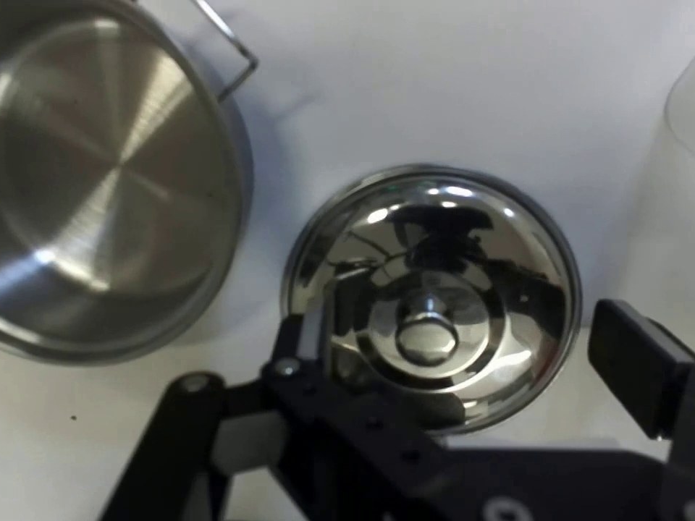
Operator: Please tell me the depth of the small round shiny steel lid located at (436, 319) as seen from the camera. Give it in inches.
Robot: Roughly 6.6 in.
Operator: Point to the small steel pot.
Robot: (115, 155)
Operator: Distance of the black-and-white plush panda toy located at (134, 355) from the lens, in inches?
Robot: Not visible.
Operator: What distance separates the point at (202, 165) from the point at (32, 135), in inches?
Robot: Roughly 2.1 in.
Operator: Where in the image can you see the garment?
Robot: Not in the image.
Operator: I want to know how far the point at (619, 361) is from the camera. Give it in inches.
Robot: Roughly 5.7 in.
